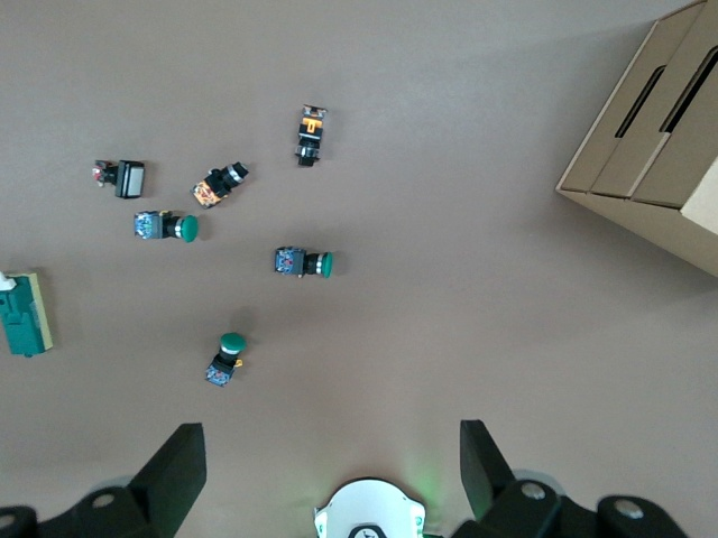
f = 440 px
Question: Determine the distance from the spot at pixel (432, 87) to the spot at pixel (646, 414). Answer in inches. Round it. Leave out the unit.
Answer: 24

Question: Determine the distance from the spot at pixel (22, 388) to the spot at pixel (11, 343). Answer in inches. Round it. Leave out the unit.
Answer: 4

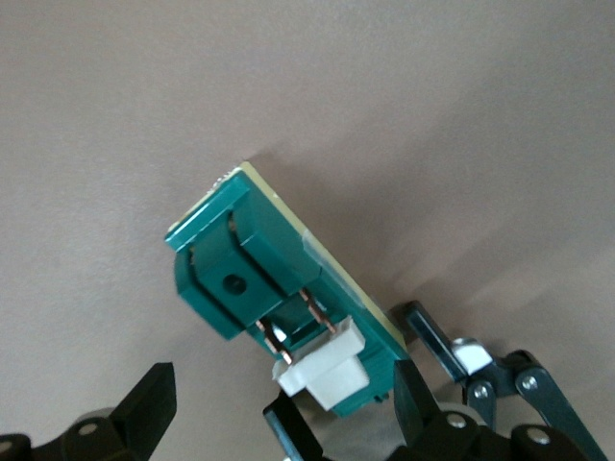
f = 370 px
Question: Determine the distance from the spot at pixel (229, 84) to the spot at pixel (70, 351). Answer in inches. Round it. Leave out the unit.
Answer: 7

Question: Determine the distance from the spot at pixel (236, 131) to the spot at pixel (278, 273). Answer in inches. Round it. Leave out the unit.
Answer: 3

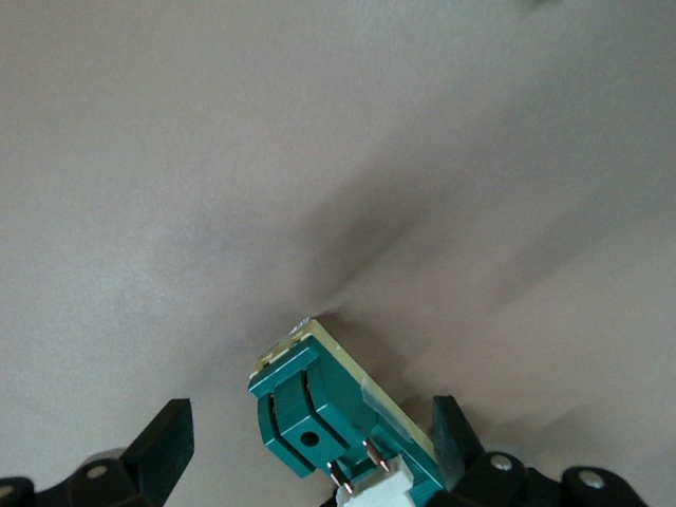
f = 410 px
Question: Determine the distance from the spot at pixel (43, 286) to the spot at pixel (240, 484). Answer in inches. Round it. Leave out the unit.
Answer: 7

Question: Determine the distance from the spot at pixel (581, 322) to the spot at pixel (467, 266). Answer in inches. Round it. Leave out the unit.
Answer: 3

